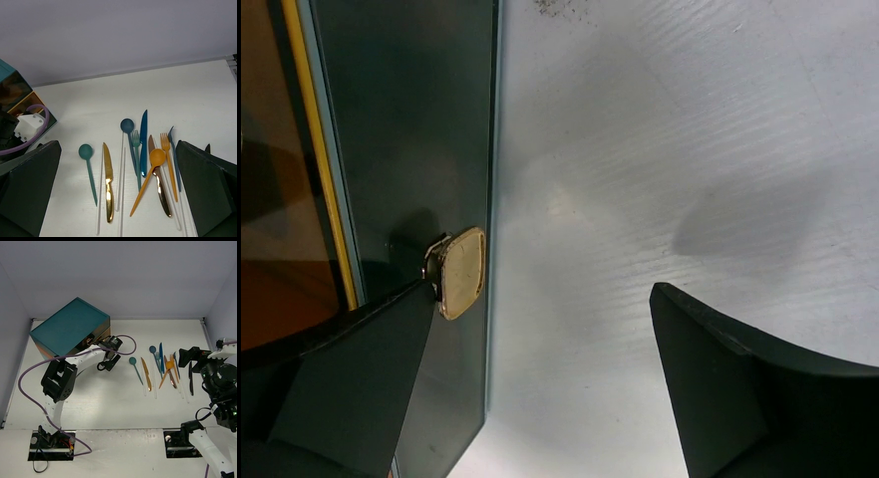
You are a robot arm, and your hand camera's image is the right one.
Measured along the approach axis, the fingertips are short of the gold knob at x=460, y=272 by 1.2 centimeters.
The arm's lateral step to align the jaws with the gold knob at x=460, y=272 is 3.4 centimeters to the left.
